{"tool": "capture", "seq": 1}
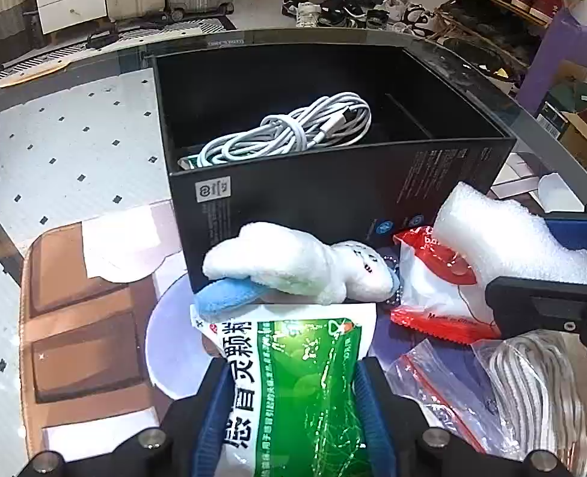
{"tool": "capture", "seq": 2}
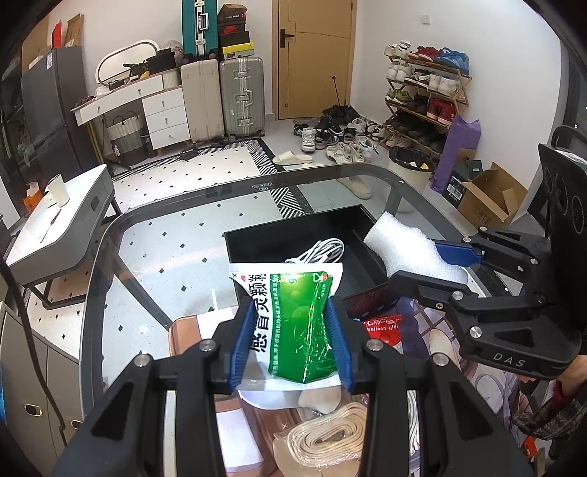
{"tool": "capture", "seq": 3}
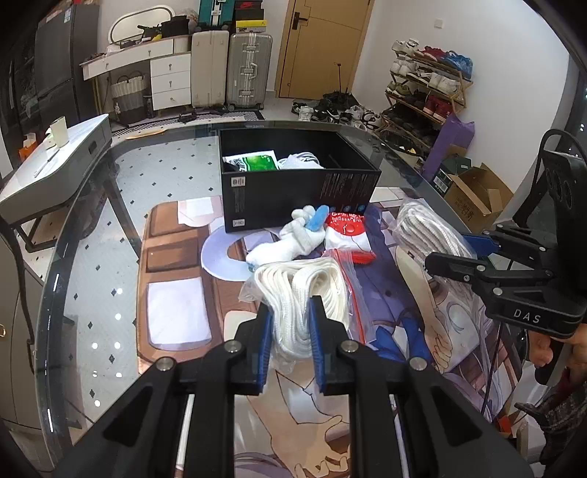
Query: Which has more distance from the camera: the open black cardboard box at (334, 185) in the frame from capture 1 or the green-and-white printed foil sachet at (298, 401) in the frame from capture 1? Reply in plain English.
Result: Of the pair the green-and-white printed foil sachet at (298, 401) in the frame from capture 1 and the open black cardboard box at (334, 185) in the frame from capture 1, the one farther out is the open black cardboard box.
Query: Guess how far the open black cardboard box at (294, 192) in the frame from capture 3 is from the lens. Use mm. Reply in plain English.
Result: Relative to the camera, the open black cardboard box at (294, 192) in the frame from capture 3 sits at a depth of 220 millimetres.
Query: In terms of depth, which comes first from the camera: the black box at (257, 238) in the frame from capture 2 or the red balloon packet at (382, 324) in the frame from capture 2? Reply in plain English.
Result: Of the red balloon packet at (382, 324) in the frame from capture 2 and the black box at (257, 238) in the frame from capture 2, the one nearer the lens is the red balloon packet.
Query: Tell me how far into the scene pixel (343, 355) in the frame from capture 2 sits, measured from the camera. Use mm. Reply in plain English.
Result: The estimated depth of pixel (343, 355) in the frame from capture 2 from the camera is 78 millimetres.
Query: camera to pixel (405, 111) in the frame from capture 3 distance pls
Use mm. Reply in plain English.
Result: The z-distance from the camera to pixel (405, 111) in the frame from capture 3 is 1495 millimetres.
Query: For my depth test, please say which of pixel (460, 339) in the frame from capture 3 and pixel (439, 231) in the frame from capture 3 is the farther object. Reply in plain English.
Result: Out of pixel (460, 339) in the frame from capture 3 and pixel (439, 231) in the frame from capture 3, the one further from the camera is pixel (460, 339) in the frame from capture 3.
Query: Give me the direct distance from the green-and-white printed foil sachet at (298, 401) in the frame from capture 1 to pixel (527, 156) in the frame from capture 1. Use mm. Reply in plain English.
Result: From the green-and-white printed foil sachet at (298, 401) in the frame from capture 1 to pixel (527, 156) in the frame from capture 1 it is 330 millimetres.
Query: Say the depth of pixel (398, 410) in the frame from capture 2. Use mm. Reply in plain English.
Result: In camera coordinates, pixel (398, 410) in the frame from capture 2 has a depth of 44 millimetres.
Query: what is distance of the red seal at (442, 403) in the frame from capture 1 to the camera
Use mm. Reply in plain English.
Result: Looking through the camera, the red seal at (442, 403) in the frame from capture 1 is about 145 millimetres away.
